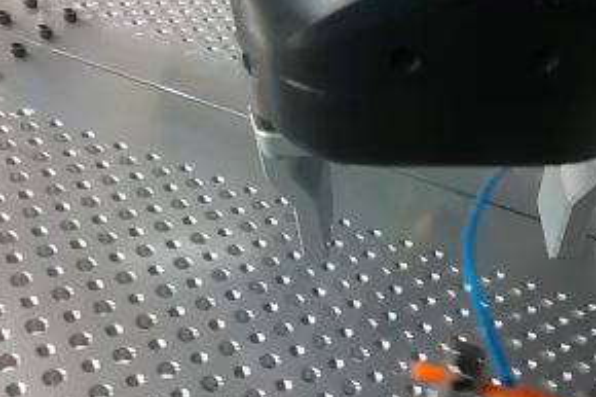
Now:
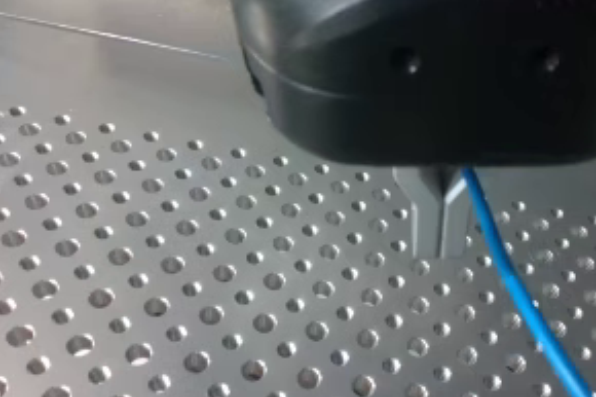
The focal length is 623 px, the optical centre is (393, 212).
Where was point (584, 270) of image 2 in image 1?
[543, 333]
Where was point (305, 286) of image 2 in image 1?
[316, 308]
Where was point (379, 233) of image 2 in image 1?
[381, 278]
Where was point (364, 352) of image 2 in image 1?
[354, 364]
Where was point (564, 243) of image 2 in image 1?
[530, 310]
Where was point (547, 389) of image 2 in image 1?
out of view
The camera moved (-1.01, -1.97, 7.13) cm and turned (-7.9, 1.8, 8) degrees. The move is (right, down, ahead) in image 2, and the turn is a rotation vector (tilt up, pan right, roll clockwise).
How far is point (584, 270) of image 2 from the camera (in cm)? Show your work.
In image 1: (543, 333)
Lens distortion: small
With the camera's turn undone = (543, 333) rotated by (7.9, -1.8, -8) degrees = (530, 225)
Shift in x = 530 - 584 = -54 px
Pixels from centre = 530 - 393 = 137 px
Depth = (focal length * move right - pixels from centre * move ahead) / shift = (623 * (-1.01) - 137 * 7.13) / (-54) = (-629.23 - 976.81) / (-54) = -1606.04 / (-54) = 29.7 cm
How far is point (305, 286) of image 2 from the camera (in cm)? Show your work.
In image 1: (316, 308)
Lens distortion: small
With the camera's turn undone = (316, 308) rotated by (7.9, -1.8, -8) degrees = (305, 233)
Shift in y = 233 - 286 = -53 px
Pixels from centre = 233 - 212 = 21 px
Depth = (focal length * move down - pixels from centre * move ahead) / shift = (623 * (-1.97) - 21 * 7.13) / (-53) = (-1227.31 - 149.73) / (-53) = -1377.04 / (-53) = 26.0 cm
